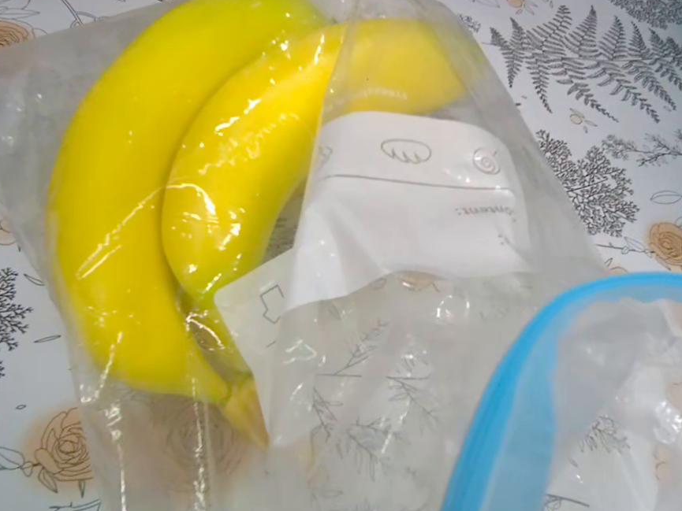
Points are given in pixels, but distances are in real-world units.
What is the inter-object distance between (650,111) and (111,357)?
1.072 ft

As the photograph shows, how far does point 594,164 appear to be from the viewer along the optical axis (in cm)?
29.5

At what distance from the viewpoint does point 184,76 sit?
0.606 ft

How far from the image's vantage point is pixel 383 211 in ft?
0.514

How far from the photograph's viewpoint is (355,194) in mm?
156

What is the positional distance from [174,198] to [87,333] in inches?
1.70

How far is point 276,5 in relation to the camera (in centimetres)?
19.8

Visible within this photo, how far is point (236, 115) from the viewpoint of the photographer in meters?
0.173

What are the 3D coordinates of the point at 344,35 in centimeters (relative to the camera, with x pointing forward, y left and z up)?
(18.9, -0.3, 7.0)

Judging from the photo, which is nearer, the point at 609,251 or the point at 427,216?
the point at 427,216

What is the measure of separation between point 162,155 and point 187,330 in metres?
0.053

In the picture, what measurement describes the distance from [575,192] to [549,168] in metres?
0.019

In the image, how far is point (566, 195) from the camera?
0.280 m

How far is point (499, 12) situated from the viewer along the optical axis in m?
0.353

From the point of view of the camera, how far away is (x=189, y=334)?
0.518 feet

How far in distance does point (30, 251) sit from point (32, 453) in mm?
82

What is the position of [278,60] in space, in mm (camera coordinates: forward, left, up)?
(182, 19, 59)

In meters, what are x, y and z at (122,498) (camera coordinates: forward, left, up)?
(0.195, 0.076, -0.082)

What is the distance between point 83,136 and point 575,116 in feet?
0.862
